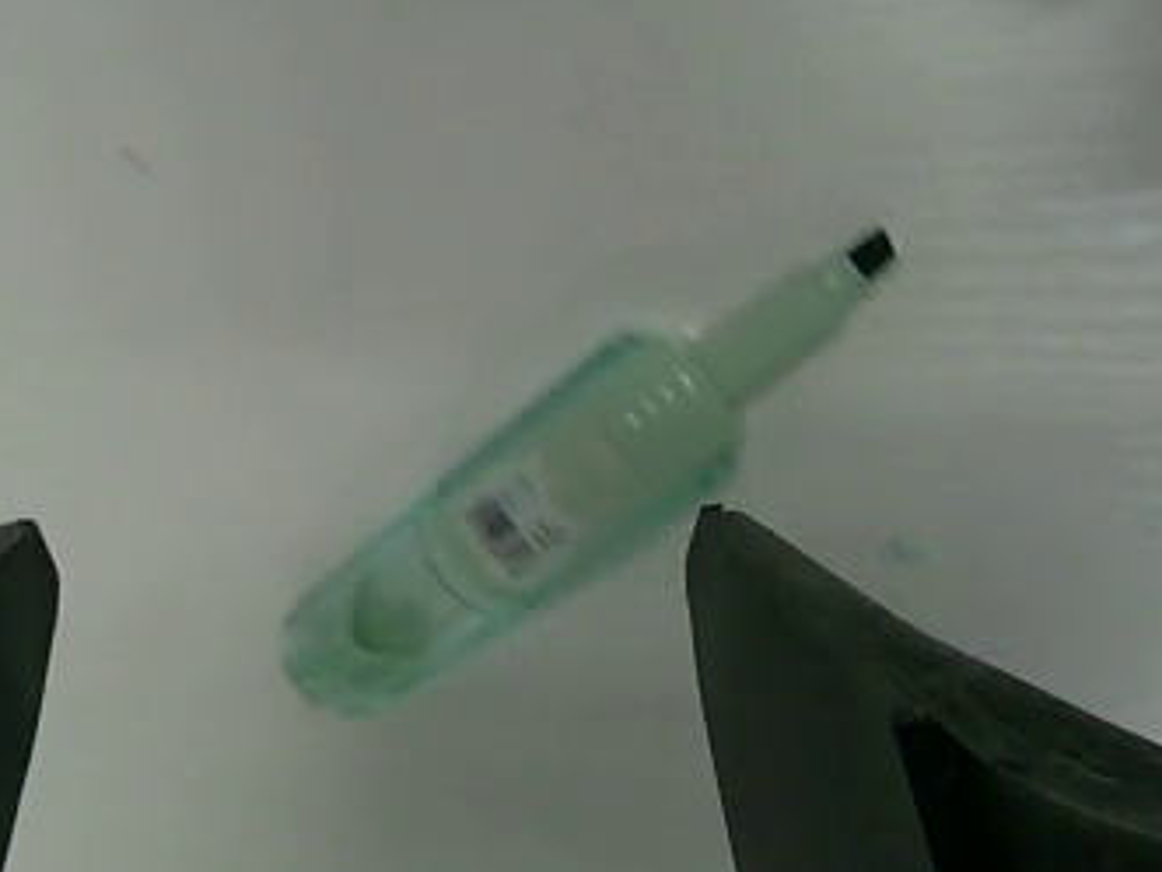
Q1. How far is the black cap from me, looking through this camera?
Options: 195mm | 370mm | 103mm | 702mm
A1. 195mm

Q2. The pale green highlighter less wide than 52mm?
Options: Yes | No
A2. Yes

Q3. Guess the length of the pale green highlighter.
Options: 221mm | 121mm
A3. 121mm

Q4. Could you tell me how far apart the black cap near [873, 253] and the pale green highlighter near [631, 443] really are?
Options: 44mm | 170mm | 334mm | 86mm
A4. 44mm

